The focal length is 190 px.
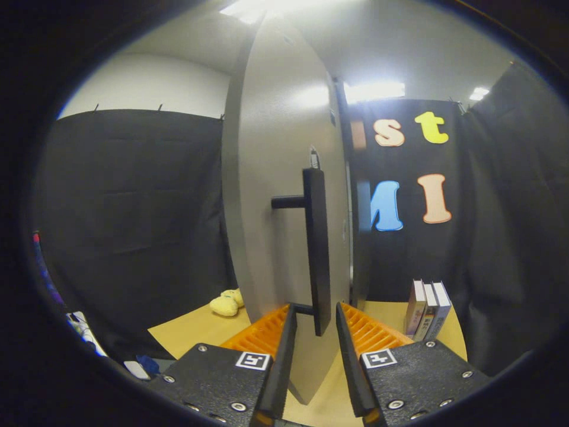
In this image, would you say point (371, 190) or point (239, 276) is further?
point (371, 190)

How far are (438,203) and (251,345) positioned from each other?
3.684 ft

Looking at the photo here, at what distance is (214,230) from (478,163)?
5.712 ft

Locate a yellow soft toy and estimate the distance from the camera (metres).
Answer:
[227, 304], 0.738 metres

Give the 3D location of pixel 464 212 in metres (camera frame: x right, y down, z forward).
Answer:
(0.974, -0.024, 0.722)

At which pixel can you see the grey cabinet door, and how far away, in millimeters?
(269, 170), 150 millimeters

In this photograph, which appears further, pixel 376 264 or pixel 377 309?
pixel 376 264

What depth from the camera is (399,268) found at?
90.0cm

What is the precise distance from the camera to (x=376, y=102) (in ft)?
3.189

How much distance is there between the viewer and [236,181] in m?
0.121

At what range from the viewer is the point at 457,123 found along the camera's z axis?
0.719m

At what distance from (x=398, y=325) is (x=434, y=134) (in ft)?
3.878

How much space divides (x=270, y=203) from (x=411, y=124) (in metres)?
1.225

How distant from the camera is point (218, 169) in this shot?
138.4 centimetres

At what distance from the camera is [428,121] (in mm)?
826

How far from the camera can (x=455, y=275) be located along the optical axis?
72.7 cm

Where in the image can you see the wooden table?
[187, 335]

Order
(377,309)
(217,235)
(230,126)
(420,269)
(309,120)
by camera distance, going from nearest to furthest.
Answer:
1. (230,126)
2. (309,120)
3. (377,309)
4. (420,269)
5. (217,235)

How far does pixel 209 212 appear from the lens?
1.293 m

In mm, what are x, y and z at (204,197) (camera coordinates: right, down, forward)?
(-562, -128, 1282)
